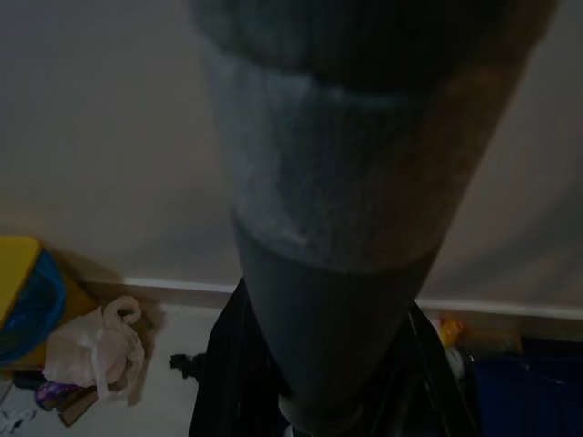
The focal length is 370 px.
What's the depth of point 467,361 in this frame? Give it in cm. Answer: 60.3 centimeters
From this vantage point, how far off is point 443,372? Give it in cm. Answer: 7.1 centimeters
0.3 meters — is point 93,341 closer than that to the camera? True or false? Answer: false
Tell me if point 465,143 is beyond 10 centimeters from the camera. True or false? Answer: false
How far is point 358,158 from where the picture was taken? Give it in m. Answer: 0.048 meters
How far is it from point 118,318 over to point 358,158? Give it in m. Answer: 0.789 meters
